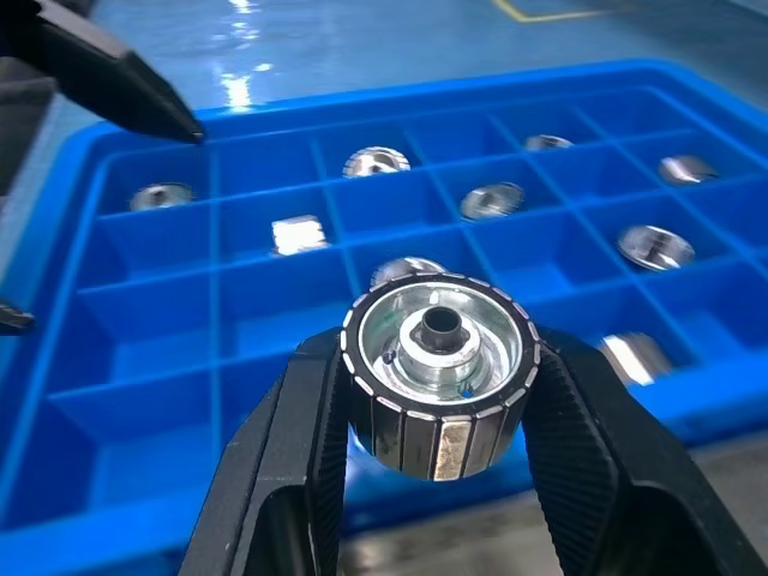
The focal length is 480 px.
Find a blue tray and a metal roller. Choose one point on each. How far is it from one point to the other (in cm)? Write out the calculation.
Blue tray: pixel (97, 495), depth: about 14.9 cm
Metal roller: pixel (441, 348), depth: about 8.2 cm
Offset in the image plane: about 11.4 cm
Depth offset = 14.9 - 8.2 = 6.7 cm
Total distance = sqrt(offset in the image plane^2 + depth offset^2) = sqrt(11.4^2 + 6.7^2) = 13.2 cm
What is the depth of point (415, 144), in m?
0.250
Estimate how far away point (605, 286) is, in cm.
17.1
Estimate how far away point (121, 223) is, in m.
0.199
